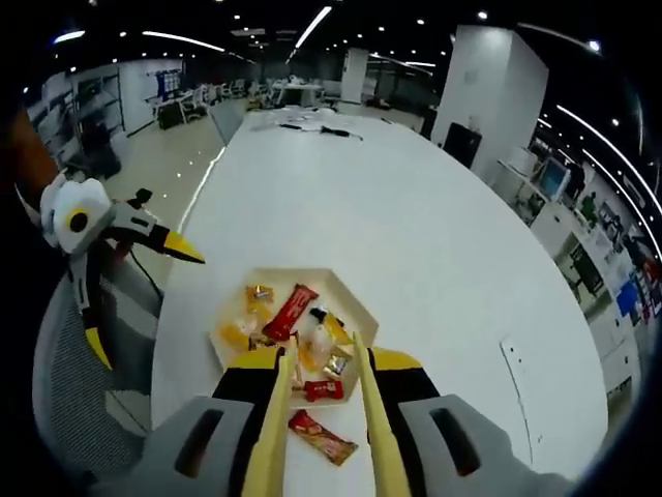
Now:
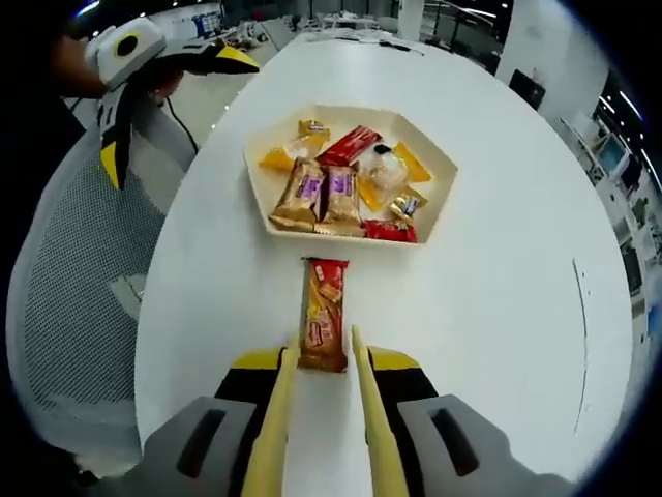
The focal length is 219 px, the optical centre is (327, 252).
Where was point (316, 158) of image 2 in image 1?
[264, 330]
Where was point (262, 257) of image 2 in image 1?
hidden
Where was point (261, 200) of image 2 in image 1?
hidden
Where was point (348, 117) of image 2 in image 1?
[287, 277]
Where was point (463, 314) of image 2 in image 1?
hidden
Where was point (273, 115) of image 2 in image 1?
[223, 262]
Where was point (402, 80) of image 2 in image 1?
[339, 193]
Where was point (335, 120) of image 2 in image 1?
[277, 278]
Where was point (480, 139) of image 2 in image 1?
[409, 257]
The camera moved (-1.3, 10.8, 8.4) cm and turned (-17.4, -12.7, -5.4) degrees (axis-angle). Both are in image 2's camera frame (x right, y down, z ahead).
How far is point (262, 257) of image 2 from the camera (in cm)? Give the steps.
Same point in image 1: hidden, so can't triangulate
Depth by eye ≈ 18.3 cm
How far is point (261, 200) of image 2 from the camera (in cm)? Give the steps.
Same point in image 1: hidden, so can't triangulate
Depth by eye ≈ 17.1 cm
